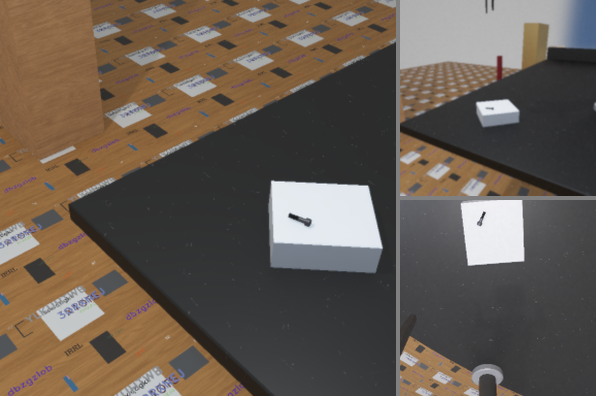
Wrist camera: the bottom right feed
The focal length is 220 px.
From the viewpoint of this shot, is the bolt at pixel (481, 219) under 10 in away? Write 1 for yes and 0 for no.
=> 0
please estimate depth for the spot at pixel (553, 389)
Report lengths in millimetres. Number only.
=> 693
